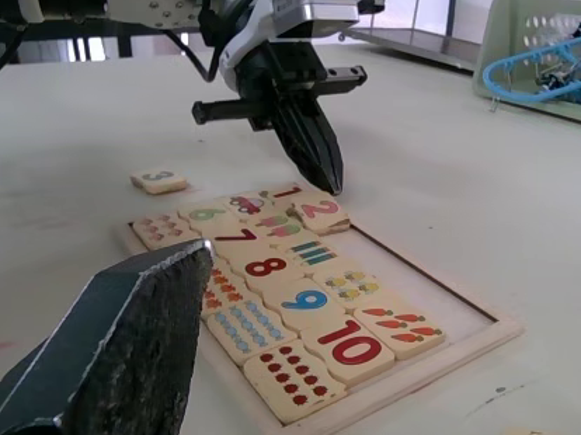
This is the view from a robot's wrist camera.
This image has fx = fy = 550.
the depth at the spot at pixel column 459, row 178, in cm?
That's 40.0 centimetres.

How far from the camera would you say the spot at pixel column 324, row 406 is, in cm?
About 20.2 centimetres from the camera.

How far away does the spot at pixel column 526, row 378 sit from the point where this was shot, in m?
It's about 0.216 metres away.

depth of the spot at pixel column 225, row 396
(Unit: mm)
I'd estimate 212 millimetres.

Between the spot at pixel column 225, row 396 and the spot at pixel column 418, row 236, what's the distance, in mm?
approx 161 millimetres

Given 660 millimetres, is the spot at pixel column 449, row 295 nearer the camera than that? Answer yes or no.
Yes

